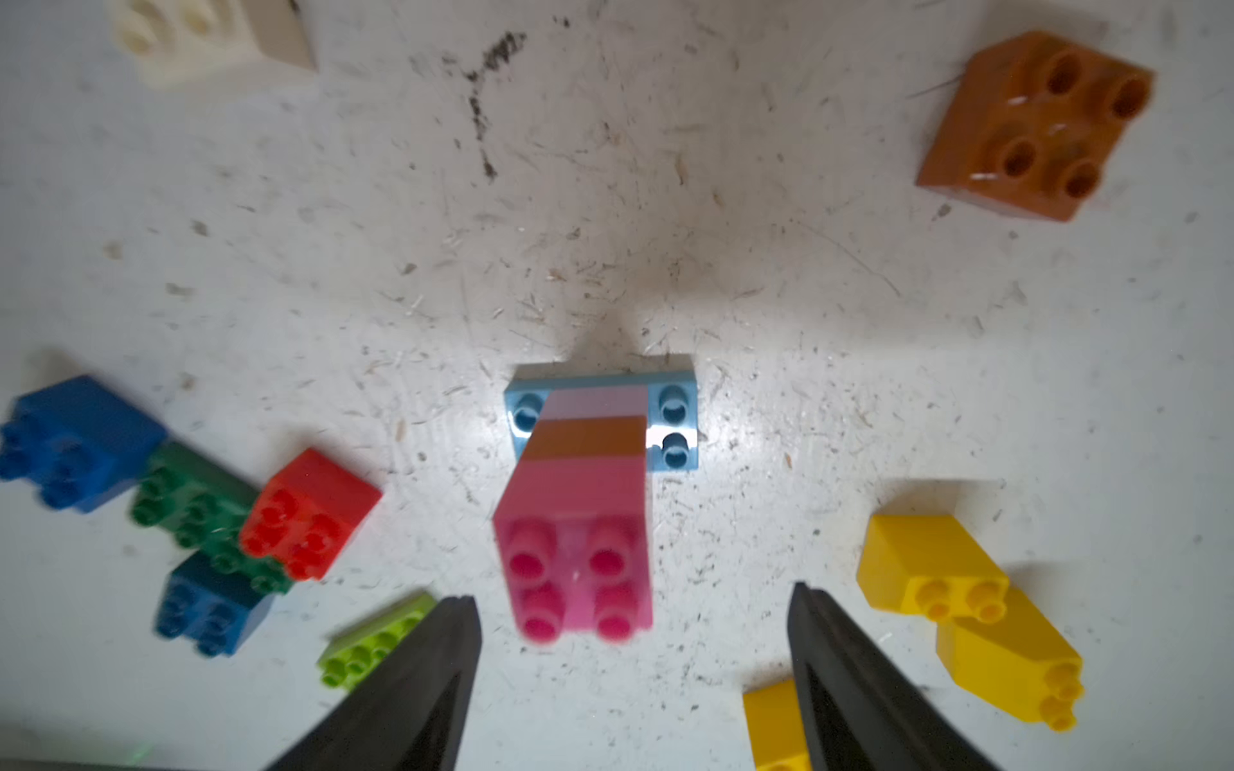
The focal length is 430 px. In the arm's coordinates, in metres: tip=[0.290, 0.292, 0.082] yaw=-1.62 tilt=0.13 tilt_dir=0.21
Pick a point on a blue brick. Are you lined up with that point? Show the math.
Blue brick: pixel (212, 608)
Spot straight below the gripper: (627, 623)
Gap right in the picture ≈ -0.163 m
Gap up in the picture ≈ -0.056 m, ignoring height (the point only appears above the landing spot because of the viewpoint)
Picture right, in the arm's axes = (cos(yaw), sin(yaw)) = (cos(-1.62), sin(-1.62)) = (-0.049, -0.999)
Picture up, in the arm's axes = (-sin(yaw), cos(yaw)) = (0.999, -0.049)
Move = gap right × picture right + gap up × picture up = -0.163 × (-0.049, -0.999) + (-0.056) × (0.999, -0.049) = (-0.048, 0.166) m
Goal = tip + move = (0.290, 0.292) + (-0.048, 0.166) = (0.242, 0.458) m
Distance to move = √((-0.048)² + 0.166²) = 0.173 m
Lined up (within 0.02 m)? 0.173 ≥ 0.02, so no
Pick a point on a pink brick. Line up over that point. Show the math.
Pink brick: pixel (572, 509)
Spot straight below the gripper: (627, 623)
Gap right in the picture ≈ -0.011 m
Gap up in the picture ≈ 0.027 m
Picture right, in the arm's axes = (cos(yaw), sin(yaw)) = (cos(-1.62), sin(-1.62)) = (-0.049, -0.999)
Picture up, in the arm's axes = (-sin(yaw), cos(yaw)) = (0.999, -0.049)
Move = gap right × picture right + gap up × picture up = -0.011 × (-0.049, -0.999) + 0.027 × (0.999, -0.049) = (0.028, 0.010) m
Goal = tip + move = (0.290, 0.292) + (0.028, 0.010) = (0.318, 0.302) m
Distance to move = √(0.028² + 0.010²) = 0.030 m
Already lined up (within 0.02 m)? 0.030 ≥ 0.02, so no
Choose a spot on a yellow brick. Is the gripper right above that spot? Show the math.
Yellow brick: pixel (927, 574)
Spot straight below the gripper: (627, 623)
Gap right in the picture ≈ 0.096 m
Gap up in the picture ≈ -0.023 m, ignoring height (the point only appears above the landing spot because of the viewpoint)
Picture right, in the arm's axes = (cos(yaw), sin(yaw)) = (cos(-1.62), sin(-1.62)) = (-0.049, -0.999)
Picture up, in the arm's axes = (-sin(yaw), cos(yaw)) = (0.999, -0.049)
Move = gap right × picture right + gap up × picture up = 0.096 × (-0.049, -0.999) + (-0.023) × (0.999, -0.049) = (-0.028, -0.095) m
Goal = tip + move = (0.290, 0.292) + (-0.028, -0.095) = (0.262, 0.197) m
Distance to move = √((-0.028)² + (-0.095)²) = 0.099 m
Lined up (within 0.02 m)? 0.099 ≥ 0.02, so no
